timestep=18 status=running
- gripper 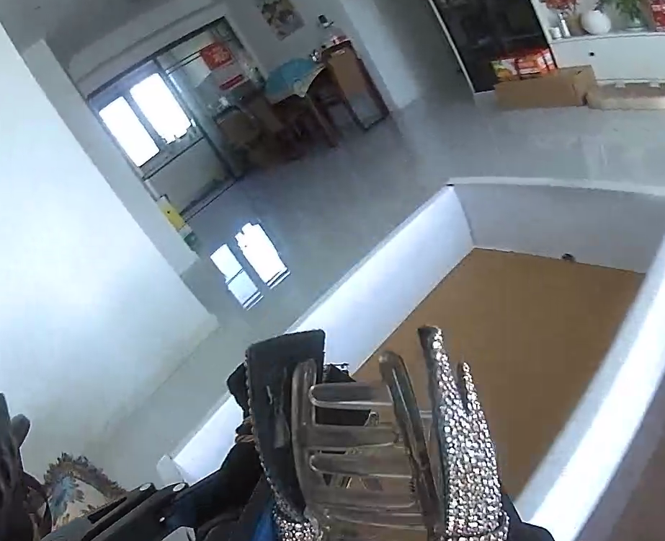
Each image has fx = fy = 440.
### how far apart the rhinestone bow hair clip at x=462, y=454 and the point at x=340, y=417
0.03 m

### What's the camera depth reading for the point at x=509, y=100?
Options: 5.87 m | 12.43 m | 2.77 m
2.77 m

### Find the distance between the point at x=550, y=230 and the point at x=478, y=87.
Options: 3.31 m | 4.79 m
3.31 m

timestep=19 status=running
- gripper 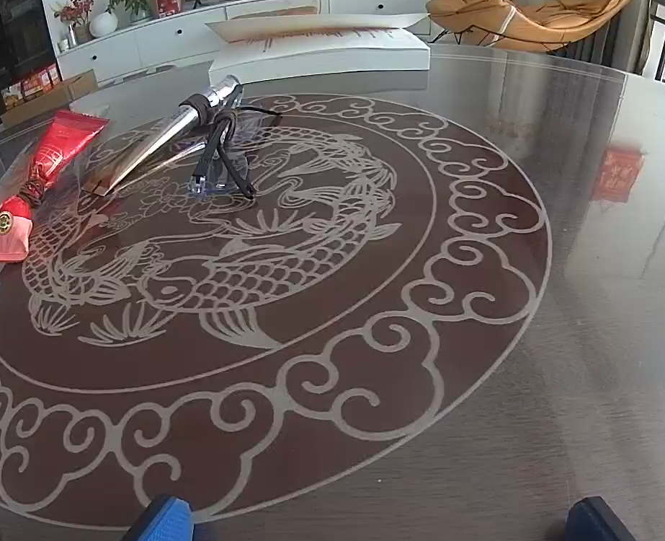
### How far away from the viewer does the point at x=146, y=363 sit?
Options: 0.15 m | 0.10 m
0.15 m

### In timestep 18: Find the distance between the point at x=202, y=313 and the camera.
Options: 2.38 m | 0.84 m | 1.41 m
2.38 m

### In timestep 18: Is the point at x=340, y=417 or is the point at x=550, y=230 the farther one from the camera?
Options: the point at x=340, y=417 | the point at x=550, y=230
the point at x=550, y=230

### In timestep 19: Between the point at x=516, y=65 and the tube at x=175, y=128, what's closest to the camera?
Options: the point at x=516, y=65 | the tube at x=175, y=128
the tube at x=175, y=128

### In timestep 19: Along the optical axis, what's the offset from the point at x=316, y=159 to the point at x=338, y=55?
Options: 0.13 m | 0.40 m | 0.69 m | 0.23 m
0.13 m

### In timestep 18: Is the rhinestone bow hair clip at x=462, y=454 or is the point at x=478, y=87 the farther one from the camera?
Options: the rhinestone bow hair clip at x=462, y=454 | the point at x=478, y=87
the point at x=478, y=87

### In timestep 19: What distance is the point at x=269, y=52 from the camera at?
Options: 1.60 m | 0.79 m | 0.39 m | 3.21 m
0.39 m

